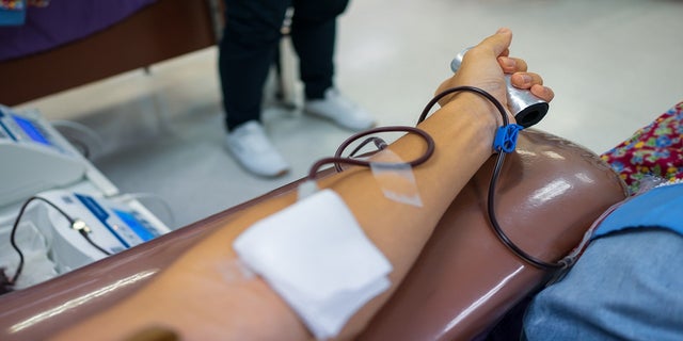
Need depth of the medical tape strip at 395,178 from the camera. 569 mm
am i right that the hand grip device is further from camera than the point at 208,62 nope
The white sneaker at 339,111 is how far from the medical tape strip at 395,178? 1109 mm
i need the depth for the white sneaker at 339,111 1665 mm
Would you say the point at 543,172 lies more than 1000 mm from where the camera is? nope
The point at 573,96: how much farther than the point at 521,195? 1035 mm
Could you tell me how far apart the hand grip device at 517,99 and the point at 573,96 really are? 1071 mm
